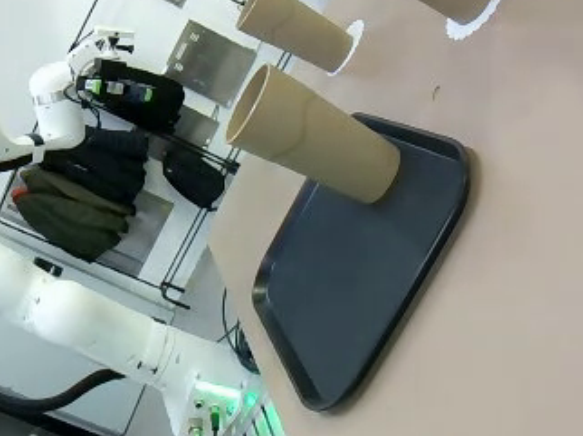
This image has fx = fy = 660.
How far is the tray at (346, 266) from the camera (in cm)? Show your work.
Actual span: about 26.7 cm
Edges: (287, 369), (425, 131)
Apparent span = sqrt((425 - 287)^2 + (369 - 131)^2) = 275 px
Distance = focal length * actual span / apparent span = 660 * 26.7 / 275 = 64.1 cm
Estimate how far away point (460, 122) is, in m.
0.543
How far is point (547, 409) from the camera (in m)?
0.331
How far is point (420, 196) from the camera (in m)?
0.556
